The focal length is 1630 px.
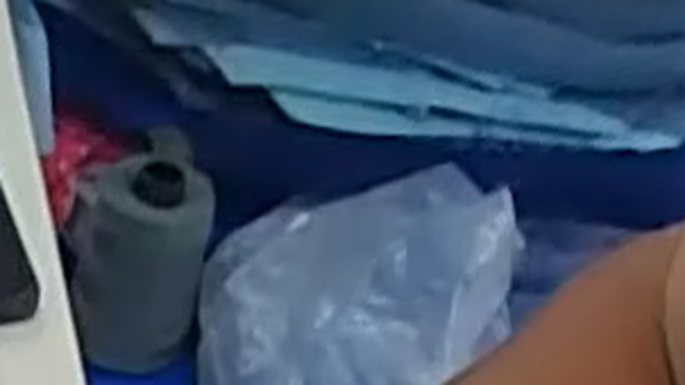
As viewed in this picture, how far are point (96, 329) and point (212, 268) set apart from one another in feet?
0.226

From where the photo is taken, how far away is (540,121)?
39.02 inches

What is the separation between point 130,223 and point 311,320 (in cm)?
11.3

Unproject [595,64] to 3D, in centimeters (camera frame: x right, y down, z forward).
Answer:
(16.0, -8.1, 102.8)

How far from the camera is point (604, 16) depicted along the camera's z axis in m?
1.020

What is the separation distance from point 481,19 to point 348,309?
0.878 ft

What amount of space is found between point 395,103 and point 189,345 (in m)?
0.195

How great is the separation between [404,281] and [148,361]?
152mm

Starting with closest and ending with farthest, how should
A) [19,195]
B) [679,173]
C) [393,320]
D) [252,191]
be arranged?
[19,195] → [393,320] → [252,191] → [679,173]

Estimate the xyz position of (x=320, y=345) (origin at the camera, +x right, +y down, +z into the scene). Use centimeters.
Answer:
(-1.0, 7.2, 76.3)

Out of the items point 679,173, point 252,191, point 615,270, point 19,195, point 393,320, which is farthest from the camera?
point 679,173

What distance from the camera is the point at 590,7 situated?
39.85 inches

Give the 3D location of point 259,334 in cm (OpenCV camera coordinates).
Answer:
(-3.9, 6.7, 77.5)

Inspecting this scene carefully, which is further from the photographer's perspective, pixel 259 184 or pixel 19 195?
pixel 259 184

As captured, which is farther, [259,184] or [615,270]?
[259,184]

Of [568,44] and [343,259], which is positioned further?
[568,44]

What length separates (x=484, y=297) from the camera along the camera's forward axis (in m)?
0.769

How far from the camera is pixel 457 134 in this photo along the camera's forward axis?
0.954 meters

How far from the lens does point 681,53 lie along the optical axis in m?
1.062

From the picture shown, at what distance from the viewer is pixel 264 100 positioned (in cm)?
92.0

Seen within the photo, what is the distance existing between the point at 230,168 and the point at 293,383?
6.72 inches

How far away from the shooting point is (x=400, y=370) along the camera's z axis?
77.0cm

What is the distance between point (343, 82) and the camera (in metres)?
0.936
